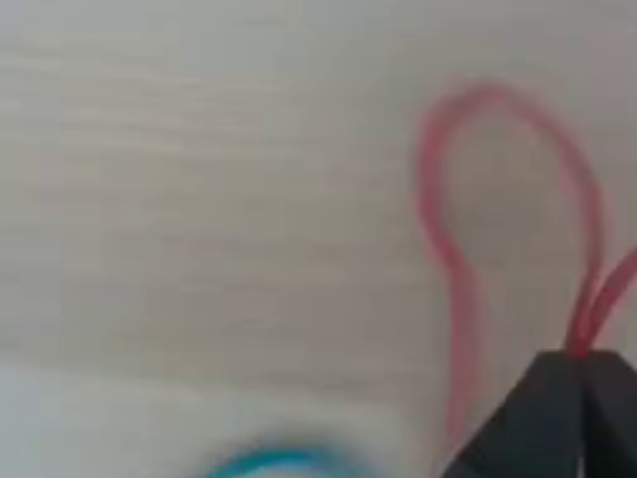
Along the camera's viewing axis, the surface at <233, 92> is 124 millimeters out.
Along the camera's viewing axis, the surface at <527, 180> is 120 millimeters out.
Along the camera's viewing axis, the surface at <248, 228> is 128 millimeters out.
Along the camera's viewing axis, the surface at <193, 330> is 132 millimeters out.
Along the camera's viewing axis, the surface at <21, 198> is 132 millimeters out.
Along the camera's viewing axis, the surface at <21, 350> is 136 millimeters out.
